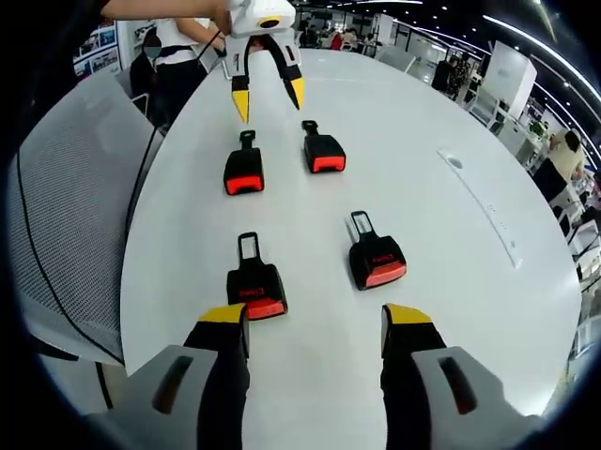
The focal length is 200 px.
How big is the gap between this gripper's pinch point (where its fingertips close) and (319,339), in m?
0.053

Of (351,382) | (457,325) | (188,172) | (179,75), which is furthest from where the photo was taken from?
(179,75)

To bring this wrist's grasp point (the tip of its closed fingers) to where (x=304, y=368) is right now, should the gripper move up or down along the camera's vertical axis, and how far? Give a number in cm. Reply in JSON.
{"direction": "down", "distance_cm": 6.5}

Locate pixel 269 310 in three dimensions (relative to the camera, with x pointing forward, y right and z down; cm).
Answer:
(15.3, -3.2, 7.3)

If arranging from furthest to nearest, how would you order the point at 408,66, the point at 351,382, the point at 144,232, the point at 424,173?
the point at 408,66 > the point at 424,173 > the point at 144,232 > the point at 351,382

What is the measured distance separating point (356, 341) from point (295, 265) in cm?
9.6

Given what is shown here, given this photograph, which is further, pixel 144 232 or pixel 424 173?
pixel 424 173

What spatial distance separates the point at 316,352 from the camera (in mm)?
150

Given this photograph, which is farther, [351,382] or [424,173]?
[424,173]

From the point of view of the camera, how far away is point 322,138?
0.280 metres

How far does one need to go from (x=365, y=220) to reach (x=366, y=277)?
8.0 centimetres

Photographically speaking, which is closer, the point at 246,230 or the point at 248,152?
the point at 246,230

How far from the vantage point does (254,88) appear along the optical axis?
0.498m

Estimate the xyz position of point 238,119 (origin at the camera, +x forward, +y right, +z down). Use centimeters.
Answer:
(36.7, -14.7, -22.2)

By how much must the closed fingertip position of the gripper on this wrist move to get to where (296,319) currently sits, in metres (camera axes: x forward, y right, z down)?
(0.041, -0.014, 0.025)

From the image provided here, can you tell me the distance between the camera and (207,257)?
194mm

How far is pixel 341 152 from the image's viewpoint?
0.259 m

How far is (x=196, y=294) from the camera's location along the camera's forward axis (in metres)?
0.170

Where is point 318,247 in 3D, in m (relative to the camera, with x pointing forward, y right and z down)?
(0.210, 0.012, 0.025)

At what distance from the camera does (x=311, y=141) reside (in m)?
0.276

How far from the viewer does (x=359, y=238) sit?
8.10 inches

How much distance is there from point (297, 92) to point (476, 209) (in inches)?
14.14

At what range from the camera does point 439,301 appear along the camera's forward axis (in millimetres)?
178

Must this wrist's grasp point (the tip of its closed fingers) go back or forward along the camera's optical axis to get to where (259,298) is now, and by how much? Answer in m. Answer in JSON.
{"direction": "forward", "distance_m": 0.027}

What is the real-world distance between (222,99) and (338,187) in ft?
1.474

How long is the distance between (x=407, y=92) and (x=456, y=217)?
0.613 meters

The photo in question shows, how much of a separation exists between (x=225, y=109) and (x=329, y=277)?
453 mm
